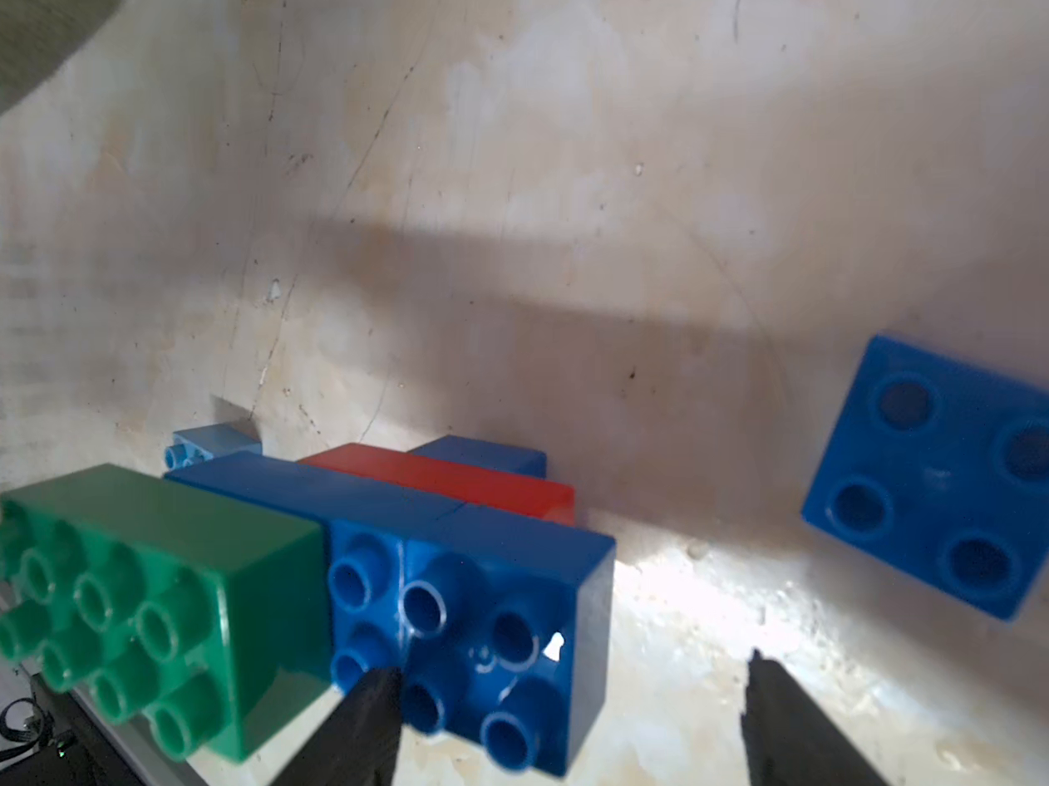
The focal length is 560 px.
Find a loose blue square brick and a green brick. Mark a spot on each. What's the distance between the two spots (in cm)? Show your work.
Loose blue square brick: at (959, 475), depth ≈ 8.4 cm
Green brick: at (150, 600), depth ≈ 8.3 cm
Gap in the image plane ≈ 12.2 cm
Depth gap = 8.4 - 8.3 = 0.1 cm
Distance = √(gap in the image plane² + depth gap²) = √(12.2² + 0.1²) = 12.2 cm
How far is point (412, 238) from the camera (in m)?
0.167
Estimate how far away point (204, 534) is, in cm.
9.2
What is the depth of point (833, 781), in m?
0.069
